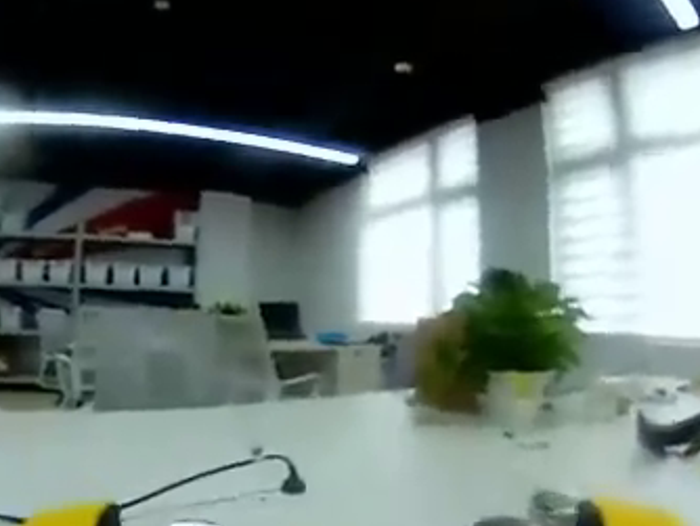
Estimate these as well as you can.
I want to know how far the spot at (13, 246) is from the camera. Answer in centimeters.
395
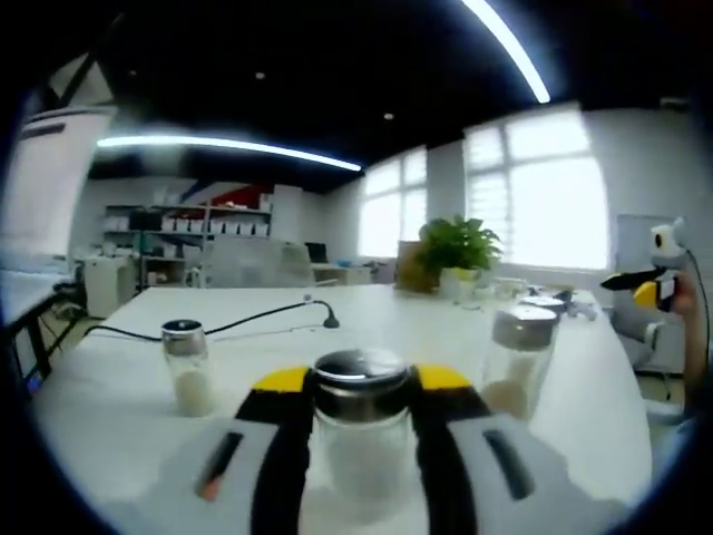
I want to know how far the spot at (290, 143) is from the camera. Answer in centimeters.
357
